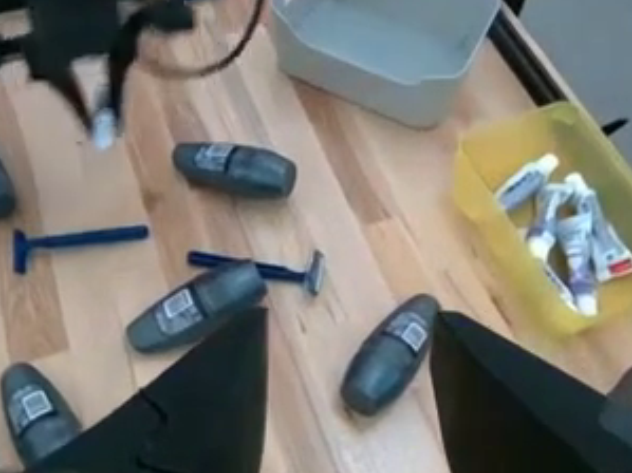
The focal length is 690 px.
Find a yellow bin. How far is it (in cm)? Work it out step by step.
Pixel: (504, 144)
Edge pixels: (498, 272), (628, 167)
Span in the image = √((628 − 498)² + (272 − 167)²) = 167 px
True span ≈ 14.6 cm
Distance from the camera = focal length × true span ÷ span in the image = 690 × 14.6 ÷ 167 = 60.3 cm
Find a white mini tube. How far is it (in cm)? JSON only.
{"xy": [573, 226], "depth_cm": 59.3}
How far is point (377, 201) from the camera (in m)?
0.631
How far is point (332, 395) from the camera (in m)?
0.534
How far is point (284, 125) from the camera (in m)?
0.673
